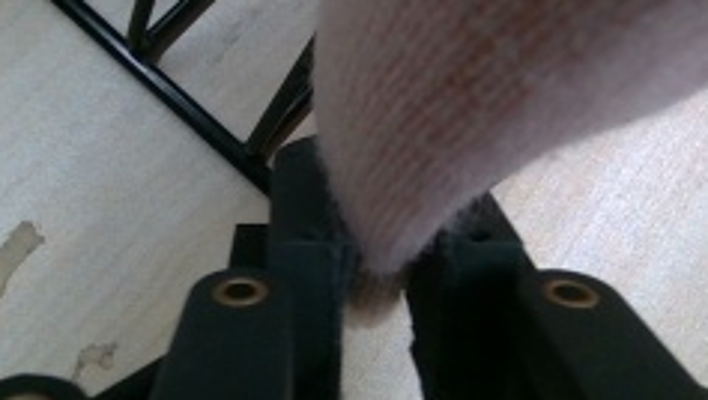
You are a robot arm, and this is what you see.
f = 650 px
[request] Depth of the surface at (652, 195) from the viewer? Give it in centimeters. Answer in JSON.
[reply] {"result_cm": 14.6}
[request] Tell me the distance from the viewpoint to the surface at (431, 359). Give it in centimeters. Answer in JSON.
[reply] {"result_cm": 8.3}
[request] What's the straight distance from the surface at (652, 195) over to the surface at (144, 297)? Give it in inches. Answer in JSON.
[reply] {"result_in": 4.3}
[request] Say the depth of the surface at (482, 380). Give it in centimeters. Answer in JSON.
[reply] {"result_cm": 8.3}
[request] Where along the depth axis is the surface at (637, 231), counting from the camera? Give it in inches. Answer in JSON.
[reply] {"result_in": 5.7}
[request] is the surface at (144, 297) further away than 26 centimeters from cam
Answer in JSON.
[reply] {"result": false}
